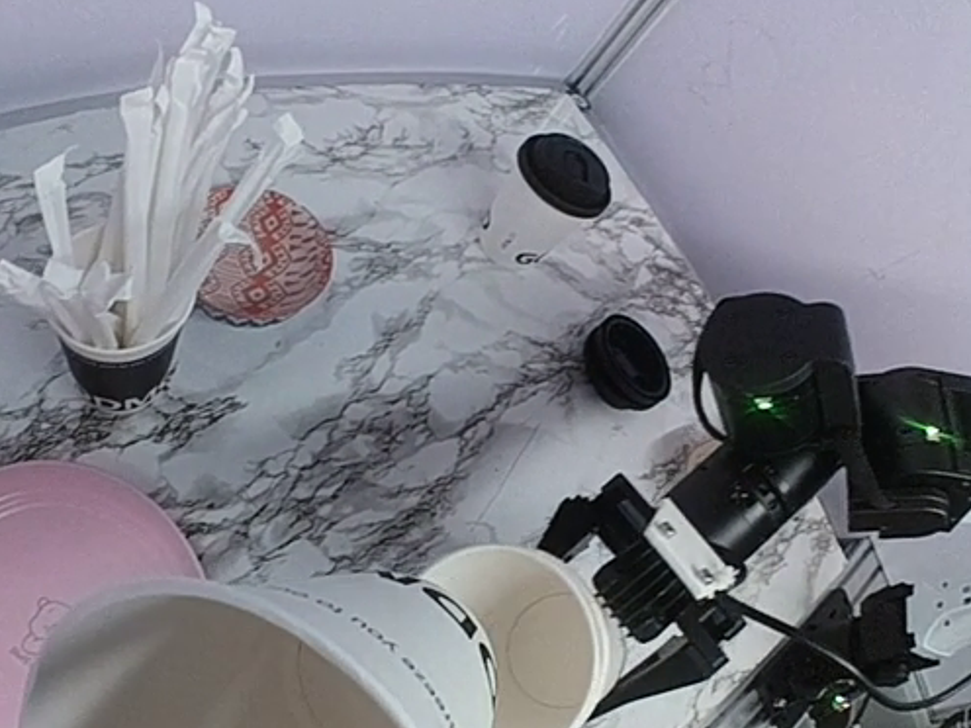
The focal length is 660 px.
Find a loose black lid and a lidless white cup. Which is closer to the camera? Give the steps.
Loose black lid: pixel (629, 361), depth ≈ 58.4 cm
Lidless white cup: pixel (230, 721), depth ≈ 14.8 cm
Comparison: 14.8 < 58.4
Closer: lidless white cup
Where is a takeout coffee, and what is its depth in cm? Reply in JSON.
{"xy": [543, 202], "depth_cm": 50.4}
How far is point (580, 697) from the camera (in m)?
0.225
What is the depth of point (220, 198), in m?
0.437
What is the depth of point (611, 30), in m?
0.743
